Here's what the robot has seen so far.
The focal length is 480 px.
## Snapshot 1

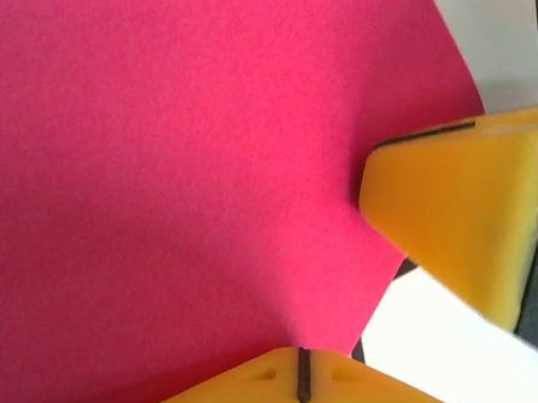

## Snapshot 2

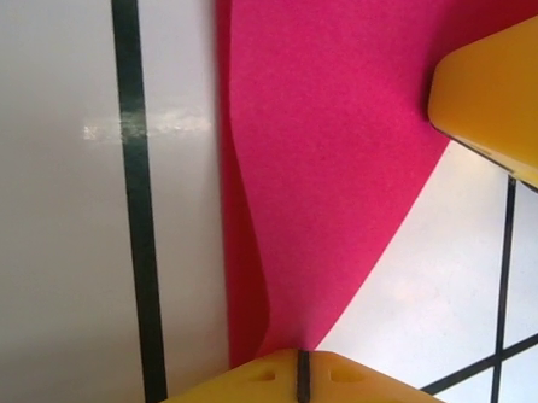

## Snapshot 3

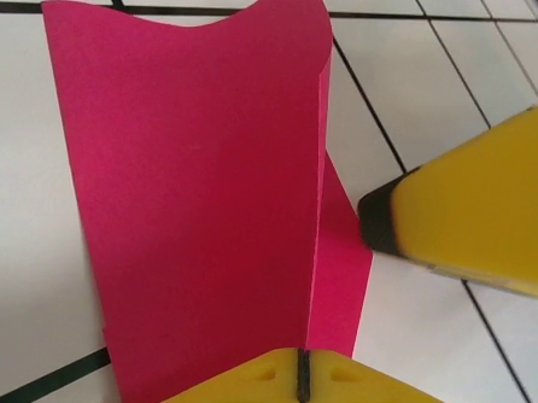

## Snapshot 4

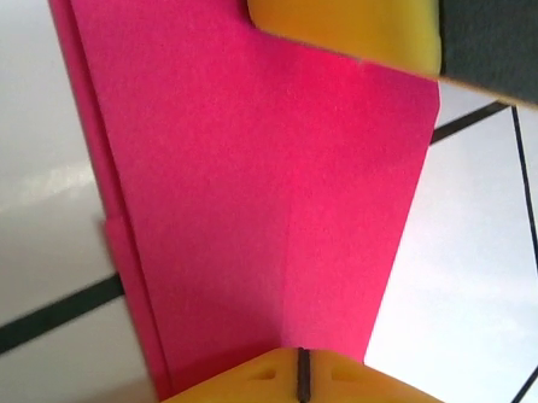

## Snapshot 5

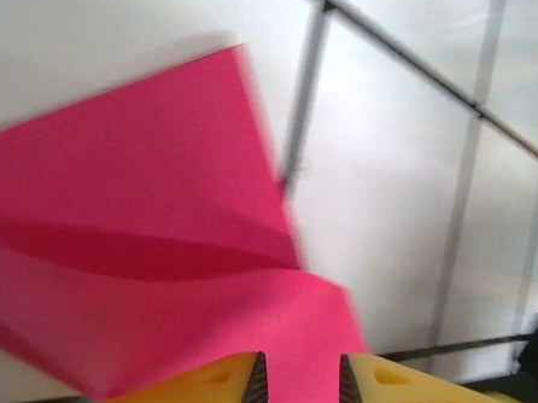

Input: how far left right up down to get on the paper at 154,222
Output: 0.030 metres left / 0.026 metres up
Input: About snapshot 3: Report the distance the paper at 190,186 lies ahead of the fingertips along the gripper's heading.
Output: 0.061 metres
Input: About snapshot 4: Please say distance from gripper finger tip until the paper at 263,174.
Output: 0.040 metres
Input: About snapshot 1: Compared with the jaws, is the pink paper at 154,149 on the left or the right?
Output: left
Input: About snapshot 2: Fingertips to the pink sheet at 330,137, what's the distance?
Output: 0.047 metres
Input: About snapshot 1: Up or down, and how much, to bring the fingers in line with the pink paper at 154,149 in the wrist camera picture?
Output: 0.045 metres up
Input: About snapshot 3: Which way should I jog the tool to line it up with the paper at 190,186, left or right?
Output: left
